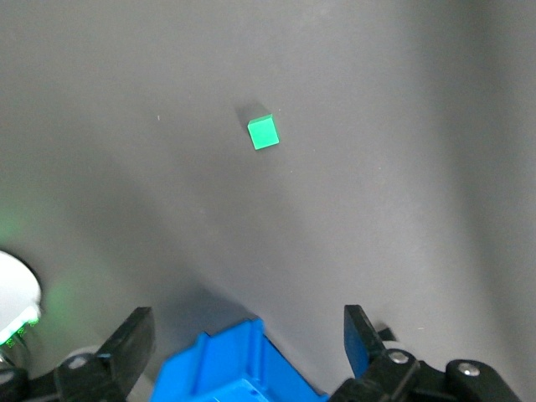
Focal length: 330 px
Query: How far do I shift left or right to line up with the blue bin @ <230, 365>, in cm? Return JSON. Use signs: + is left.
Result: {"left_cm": 5.8}
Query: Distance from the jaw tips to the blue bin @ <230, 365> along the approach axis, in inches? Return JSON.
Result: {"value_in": 14.4}
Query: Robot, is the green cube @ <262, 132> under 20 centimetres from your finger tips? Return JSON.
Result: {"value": false}
